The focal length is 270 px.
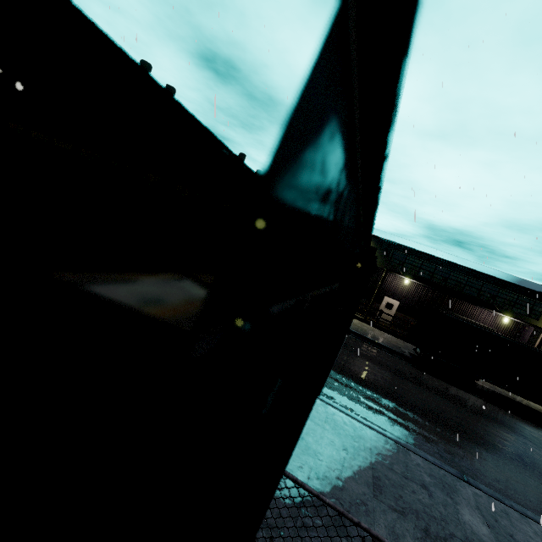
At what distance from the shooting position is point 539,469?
32.3 feet

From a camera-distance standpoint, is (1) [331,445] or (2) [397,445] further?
(2) [397,445]

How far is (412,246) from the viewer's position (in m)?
27.9

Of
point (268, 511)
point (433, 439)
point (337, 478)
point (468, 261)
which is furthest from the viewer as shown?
point (468, 261)

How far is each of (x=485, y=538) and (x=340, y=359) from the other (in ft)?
25.7

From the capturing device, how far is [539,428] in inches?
572

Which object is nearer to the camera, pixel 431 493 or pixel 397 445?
pixel 431 493

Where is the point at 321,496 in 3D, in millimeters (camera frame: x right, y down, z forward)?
(433, 1941, 2330)

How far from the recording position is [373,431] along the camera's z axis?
7.57 metres

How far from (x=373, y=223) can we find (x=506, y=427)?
18.0 meters

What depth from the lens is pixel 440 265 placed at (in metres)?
24.7

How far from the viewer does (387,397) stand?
10883 mm

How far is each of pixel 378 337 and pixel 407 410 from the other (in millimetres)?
10128

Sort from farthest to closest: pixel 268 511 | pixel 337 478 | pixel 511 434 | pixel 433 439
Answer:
pixel 511 434 > pixel 433 439 > pixel 337 478 > pixel 268 511

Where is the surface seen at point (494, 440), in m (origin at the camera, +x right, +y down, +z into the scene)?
(8.94, 6.78, 10.82)

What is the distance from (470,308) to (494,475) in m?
21.3

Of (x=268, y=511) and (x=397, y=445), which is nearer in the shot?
(x=268, y=511)

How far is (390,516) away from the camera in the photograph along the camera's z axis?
16.5 ft

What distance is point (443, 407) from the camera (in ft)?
39.9

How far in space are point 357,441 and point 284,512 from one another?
325 cm

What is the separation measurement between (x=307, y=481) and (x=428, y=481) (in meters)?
3.45

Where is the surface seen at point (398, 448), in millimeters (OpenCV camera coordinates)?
(3408, 4744, 7246)

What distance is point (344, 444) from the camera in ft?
21.5
